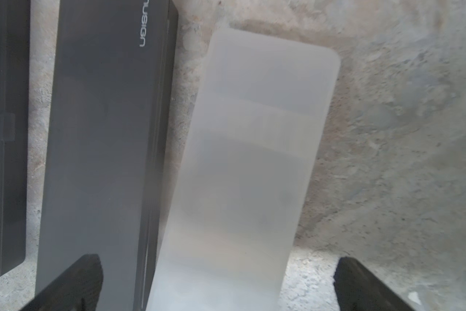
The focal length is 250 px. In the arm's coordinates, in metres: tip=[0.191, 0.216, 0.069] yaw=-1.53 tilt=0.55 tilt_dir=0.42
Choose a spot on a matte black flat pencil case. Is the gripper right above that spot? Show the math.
Matte black flat pencil case: at (104, 141)
Going straight down, the gripper lands at: (238, 221)
Error right in the image ≈ -0.080 m
Error up in the image ≈ 0.042 m
Image right, in the arm's axes = (cos(yaw), sin(yaw)) = (cos(-1.53), sin(-1.53)) = (0.041, -0.999)
Image up, in the arm's axes = (-sin(yaw), cos(yaw)) = (0.999, 0.041)
Move = error right * image right + error up * image up = -0.080 * (0.041, -0.999) + 0.042 * (0.999, 0.041) = (0.039, 0.082) m
New position = tip + move = (0.191, 0.216) + (0.039, 0.082) = (0.230, 0.298) m
Length of the move = sqrt(0.039^2 + 0.082^2) = 0.091 m
Lined up (within 0.02 m)? 0.091 >= 0.02, so no
